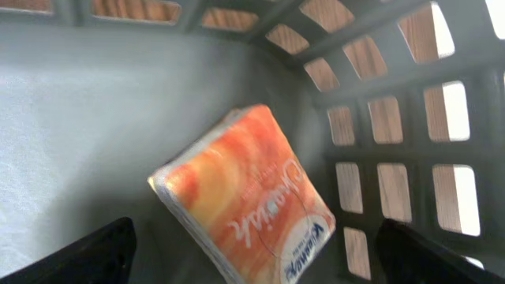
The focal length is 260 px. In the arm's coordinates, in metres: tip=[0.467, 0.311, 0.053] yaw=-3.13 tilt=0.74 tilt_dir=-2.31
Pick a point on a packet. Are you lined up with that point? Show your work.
Packet: pixel (233, 188)
Going straight down, the gripper lands at: (246, 230)
Error right in the image ≈ -0.006 m
Error up in the image ≈ 0.016 m
Image right, in the arm's axes = (cos(yaw), sin(yaw)) = (cos(-3.13), sin(-3.13)) = (-1.000, -0.012)
Image up, in the arm's axes = (-sin(yaw), cos(yaw)) = (0.012, -1.000)
Move = error right * image right + error up * image up = -0.006 * (-1.000, -0.012) + 0.016 * (0.012, -1.000) = (0.006, -0.016) m
Goal = tip + move = (0.467, 0.311) + (0.006, -0.016) = (0.473, 0.295) m
Distance to move = sqrt(0.006^2 + (-0.016)^2) = 0.017 m
Lined up (within 0.02 m)? 0.017 < 0.02, so yes
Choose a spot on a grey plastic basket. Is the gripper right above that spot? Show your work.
Grey plastic basket: pixel (118, 87)
Going straight down, the gripper lands at: (246, 230)
Error right in the image ≈ -0.044 m
Error up in the image ≈ 0.055 m
Image right, in the arm's axes = (cos(yaw), sin(yaw)) = (cos(-3.13), sin(-3.13)) = (-1.000, -0.012)
Image up, in the arm's axes = (-sin(yaw), cos(yaw)) = (0.012, -1.000)
Move = error right * image right + error up * image up = -0.044 * (-1.000, -0.012) + 0.055 * (0.012, -1.000) = (0.045, -0.054) m
Goal = tip + move = (0.467, 0.311) + (0.045, -0.054) = (0.512, 0.257) m
Distance to move = sqrt(0.045^2 + (-0.054)^2) = 0.070 m
Lined up (within 0.02 m)? 0.070 >= 0.02, so no
